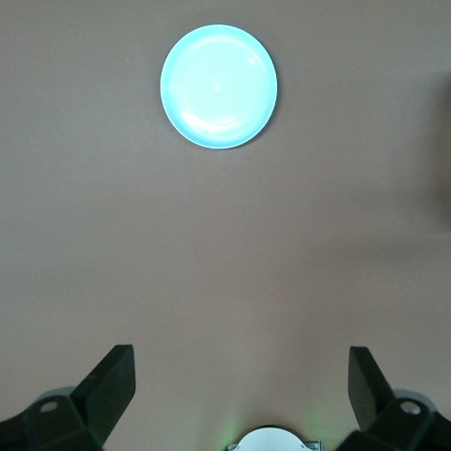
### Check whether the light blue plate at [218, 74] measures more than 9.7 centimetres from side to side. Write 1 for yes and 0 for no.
1

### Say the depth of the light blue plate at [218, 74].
The camera is 57.6 centimetres from the light blue plate at [218, 74].

